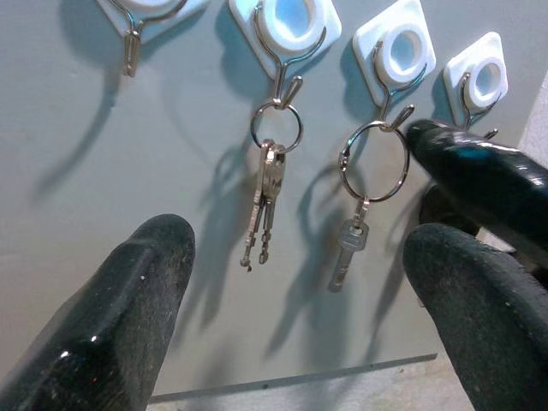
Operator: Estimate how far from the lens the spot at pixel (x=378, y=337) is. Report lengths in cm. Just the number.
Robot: 24.8
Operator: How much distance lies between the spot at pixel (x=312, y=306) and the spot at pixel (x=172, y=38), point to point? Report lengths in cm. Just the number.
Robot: 16.2
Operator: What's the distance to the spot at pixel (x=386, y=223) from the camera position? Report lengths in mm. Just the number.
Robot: 213
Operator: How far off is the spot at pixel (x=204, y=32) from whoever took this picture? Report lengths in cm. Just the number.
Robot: 14.4
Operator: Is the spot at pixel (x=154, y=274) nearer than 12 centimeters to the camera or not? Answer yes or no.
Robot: yes
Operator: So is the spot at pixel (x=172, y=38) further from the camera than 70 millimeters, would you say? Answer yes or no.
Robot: yes
